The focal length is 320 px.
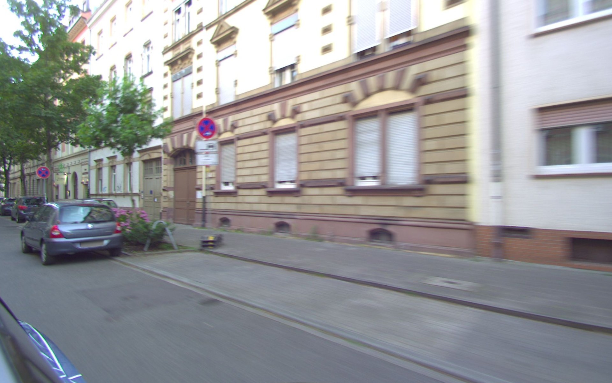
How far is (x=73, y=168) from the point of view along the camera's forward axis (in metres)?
27.9

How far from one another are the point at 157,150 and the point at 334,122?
38.2ft

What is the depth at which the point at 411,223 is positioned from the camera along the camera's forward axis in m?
7.90

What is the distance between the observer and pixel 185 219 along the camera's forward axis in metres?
15.7

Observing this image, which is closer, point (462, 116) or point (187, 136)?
point (462, 116)

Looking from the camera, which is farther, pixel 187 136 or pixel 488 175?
pixel 187 136

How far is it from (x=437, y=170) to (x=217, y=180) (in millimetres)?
9082

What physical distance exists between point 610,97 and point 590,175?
54.1 inches

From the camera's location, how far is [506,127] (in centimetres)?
664

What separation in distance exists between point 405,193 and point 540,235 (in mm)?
2839

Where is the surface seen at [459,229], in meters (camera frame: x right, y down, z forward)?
(3.57, 0.85, 7.15)

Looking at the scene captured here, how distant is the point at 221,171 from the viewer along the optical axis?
1375 centimetres

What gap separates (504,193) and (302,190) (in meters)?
5.57

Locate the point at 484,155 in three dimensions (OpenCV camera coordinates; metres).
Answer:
(3.98, -0.73, 6.90)

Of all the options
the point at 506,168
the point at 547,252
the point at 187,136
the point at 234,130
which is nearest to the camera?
the point at 547,252

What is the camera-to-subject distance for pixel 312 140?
33.0 ft

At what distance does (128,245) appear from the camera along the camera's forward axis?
9858 mm

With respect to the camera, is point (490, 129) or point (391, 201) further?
point (391, 201)

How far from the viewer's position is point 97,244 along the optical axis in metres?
7.49

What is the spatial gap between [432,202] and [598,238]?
296cm

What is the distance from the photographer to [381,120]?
8502mm

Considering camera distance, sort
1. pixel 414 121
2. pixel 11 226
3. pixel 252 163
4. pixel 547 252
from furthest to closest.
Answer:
pixel 11 226, pixel 252 163, pixel 414 121, pixel 547 252

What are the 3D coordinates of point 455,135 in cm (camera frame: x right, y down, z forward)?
(355, -122, 732)
